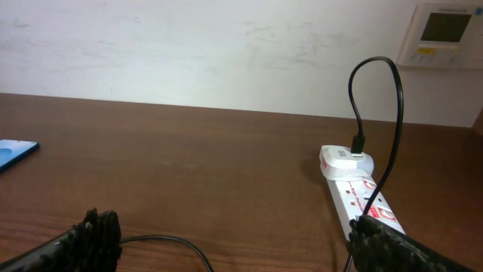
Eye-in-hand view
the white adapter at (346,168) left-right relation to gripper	Right
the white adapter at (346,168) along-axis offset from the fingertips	223 millimetres
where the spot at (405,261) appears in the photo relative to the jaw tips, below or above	Below
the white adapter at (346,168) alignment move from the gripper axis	Right: 149 millimetres, down: 115 millimetres
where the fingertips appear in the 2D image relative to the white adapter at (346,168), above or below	Below
